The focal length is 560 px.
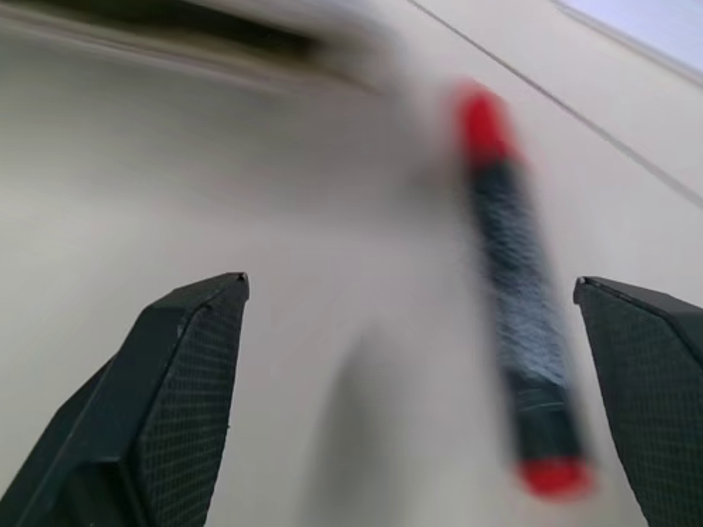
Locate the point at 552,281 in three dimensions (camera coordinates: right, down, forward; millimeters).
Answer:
(59, 5, 164)

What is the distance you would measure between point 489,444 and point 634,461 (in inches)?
2.12

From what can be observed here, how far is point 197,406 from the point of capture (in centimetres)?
7.4

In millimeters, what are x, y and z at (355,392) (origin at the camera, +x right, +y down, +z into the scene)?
(1, 30, 132)

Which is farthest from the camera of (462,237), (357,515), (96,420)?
(462,237)

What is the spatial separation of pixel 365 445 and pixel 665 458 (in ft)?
0.22

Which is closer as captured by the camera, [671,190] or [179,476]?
[179,476]

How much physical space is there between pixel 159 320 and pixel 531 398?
0.10m

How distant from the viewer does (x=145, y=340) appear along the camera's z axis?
70mm

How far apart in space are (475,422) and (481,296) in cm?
3.7

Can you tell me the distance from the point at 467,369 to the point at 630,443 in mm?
62

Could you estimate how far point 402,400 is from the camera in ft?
0.44

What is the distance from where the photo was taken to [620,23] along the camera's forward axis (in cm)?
23.4

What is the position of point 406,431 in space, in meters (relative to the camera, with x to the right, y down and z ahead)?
(0.013, 0.039, 0.130)

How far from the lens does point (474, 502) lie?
0.404 ft

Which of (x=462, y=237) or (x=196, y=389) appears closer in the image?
(x=196, y=389)

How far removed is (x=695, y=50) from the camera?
0.23 metres

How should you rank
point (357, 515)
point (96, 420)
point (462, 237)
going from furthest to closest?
point (462, 237) > point (357, 515) > point (96, 420)

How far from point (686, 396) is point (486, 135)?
127 millimetres

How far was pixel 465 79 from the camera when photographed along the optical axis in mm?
220

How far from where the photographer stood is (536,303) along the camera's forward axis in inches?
5.88

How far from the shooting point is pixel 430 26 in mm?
238

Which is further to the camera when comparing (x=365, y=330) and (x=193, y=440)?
(x=365, y=330)
